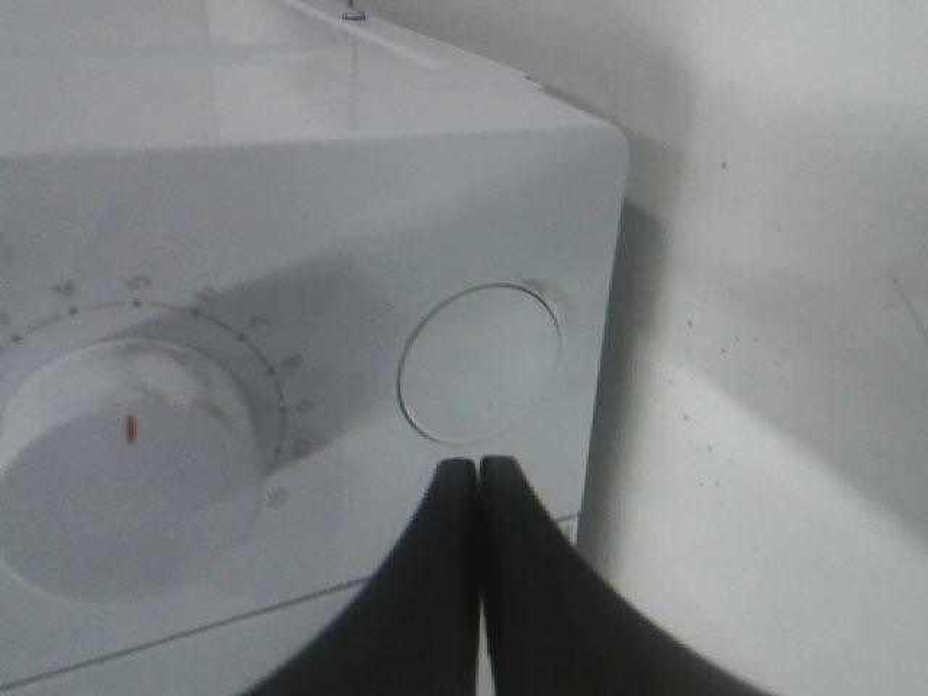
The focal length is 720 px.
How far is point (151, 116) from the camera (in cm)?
11.5
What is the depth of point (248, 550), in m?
0.136
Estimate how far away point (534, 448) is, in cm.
15.8
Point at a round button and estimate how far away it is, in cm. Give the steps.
Location: (479, 363)
Edge pixels: (420, 432), (536, 296)
Apparent size = sqrt((536 - 420)**2 + (432 - 296)**2) = 179 px
Physical size ~ 3.5 cm
Depth = focal length * physical size / apparent size = 720 * 3.5 / 179 = 14.1 cm
